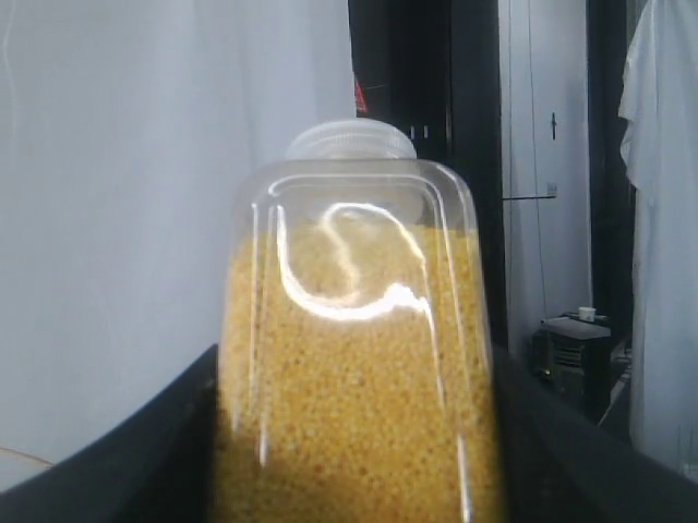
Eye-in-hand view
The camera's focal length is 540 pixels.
Operator: Give me the depth of the point at (598, 232).
Robot: Roughly 3.33 m.
Operator: In terms of depth, which comes first from the camera: the point at (653, 120) or the point at (360, 349)?
Robot: The point at (360, 349).
Operator: Going by depth from the camera, is the point at (16, 136) the nearer one relative to the point at (387, 88)?
Robot: Yes.
Operator: Report the point-to-point distance between the point at (668, 298) and the point at (653, 120).
Robot: Roughly 0.61 m.
